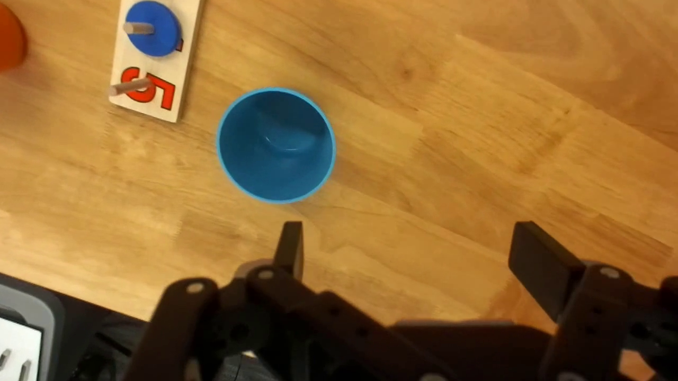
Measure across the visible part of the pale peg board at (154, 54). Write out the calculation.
Physical size: about 5.7 cm
Edge pixels: (115, 47), (190, 62)
Apparent size = sqrt((190 - 115)^2 + (62 - 47)^2) = 76 px
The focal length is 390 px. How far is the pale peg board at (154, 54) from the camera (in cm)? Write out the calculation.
Distance = focal length * physical size / apparent size = 390 * 5.7 / 76 = 29.2 cm
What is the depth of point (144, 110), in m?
0.317
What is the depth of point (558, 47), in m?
0.310
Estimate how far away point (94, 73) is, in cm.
31.7
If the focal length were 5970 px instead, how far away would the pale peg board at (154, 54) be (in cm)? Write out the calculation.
Distance = focal length * physical size / apparent size = 5970 * 5.7 / 76 = 447.8 cm
